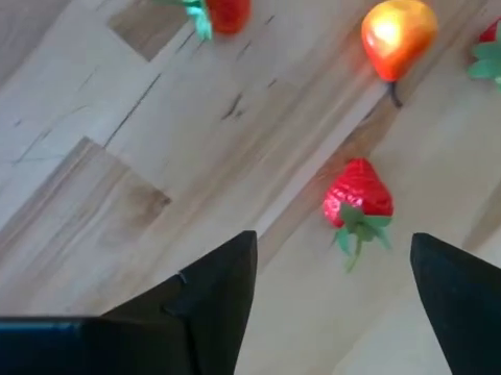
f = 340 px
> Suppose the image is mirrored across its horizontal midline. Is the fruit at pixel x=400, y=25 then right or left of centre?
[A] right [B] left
A
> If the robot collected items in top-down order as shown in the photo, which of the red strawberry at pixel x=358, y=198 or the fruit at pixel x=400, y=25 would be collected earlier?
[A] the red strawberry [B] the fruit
B
